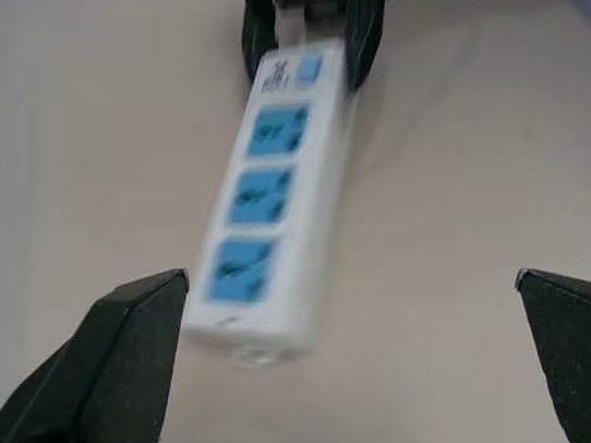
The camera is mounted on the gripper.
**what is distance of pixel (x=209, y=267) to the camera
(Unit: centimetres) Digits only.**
25.7

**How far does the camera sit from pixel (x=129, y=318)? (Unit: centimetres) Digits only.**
7.5

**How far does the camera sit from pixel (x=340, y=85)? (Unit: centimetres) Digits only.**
28.4

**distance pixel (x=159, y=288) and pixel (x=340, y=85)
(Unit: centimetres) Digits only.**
22.0

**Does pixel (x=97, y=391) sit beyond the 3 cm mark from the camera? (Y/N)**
Y.

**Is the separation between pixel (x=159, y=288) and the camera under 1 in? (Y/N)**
N.

